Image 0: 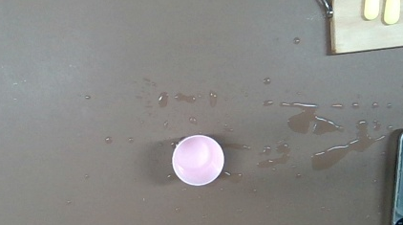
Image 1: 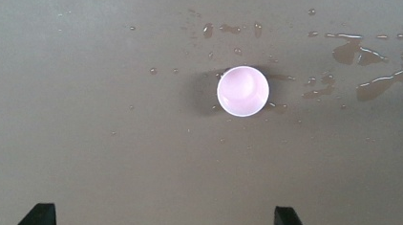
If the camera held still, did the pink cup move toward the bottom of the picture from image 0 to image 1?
no
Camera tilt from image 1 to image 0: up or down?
up
